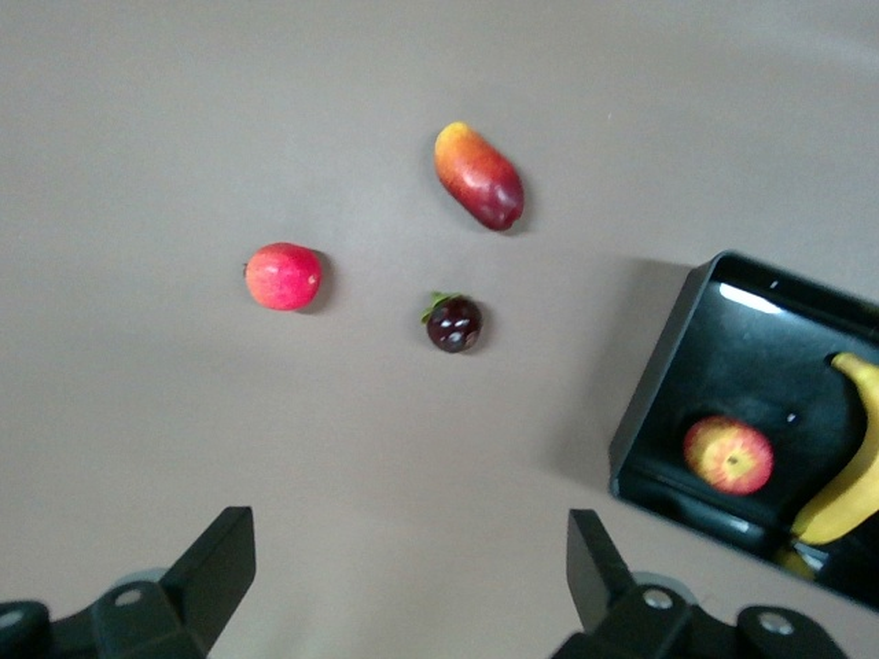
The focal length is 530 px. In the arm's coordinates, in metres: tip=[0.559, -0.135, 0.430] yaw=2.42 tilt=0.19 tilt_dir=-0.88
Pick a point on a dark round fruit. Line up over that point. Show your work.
Dark round fruit: pixel (453, 321)
Going straight down, the gripper lands at: (507, 367)
Offset right in the image ≈ -0.050 m
Offset up in the image ≈ 0.053 m
Image right, in the arm's axes = (cos(yaw), sin(yaw)) = (cos(2.42), sin(2.42)) = (-0.751, 0.661)
Image up, in the arm's axes = (-sin(yaw), cos(yaw)) = (-0.661, -0.751)
Move = offset right × image right + offset up × image up = -0.050 × (-0.751, 0.661) + 0.053 × (-0.661, -0.751) = (0.003, -0.073) m
Goal = tip + move = (0.559, -0.135) + (0.003, -0.073) = (0.562, -0.208) m
Distance to move = √(0.003² + (-0.073)²) = 0.073 m
Lined up already (within 0.02 m)? 0.073 ≥ 0.02, so no
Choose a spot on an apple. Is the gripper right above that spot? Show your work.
Apple: pixel (728, 452)
Going straight down, the gripper lands at: (507, 367)
Offset right in the image ≈ 0.209 m
Offset up in the image ≈ -0.072 m
Image right, in the arm's axes = (cos(yaw), sin(yaw)) = (cos(2.42), sin(2.42)) = (-0.751, 0.661)
Image up, in the arm's axes = (-sin(yaw), cos(yaw)) = (-0.661, -0.751)
Move = offset right × image right + offset up × image up = 0.209 × (-0.751, 0.661) + (-0.072) × (-0.661, -0.751) = (-0.109, 0.192) m
Goal = tip + move = (0.559, -0.135) + (-0.109, 0.192) = (0.450, 0.057) m
Distance to move = √((-0.109)² + 0.192²) = 0.221 m
Lined up (within 0.02 m)? 0.221 ≥ 0.02, so no
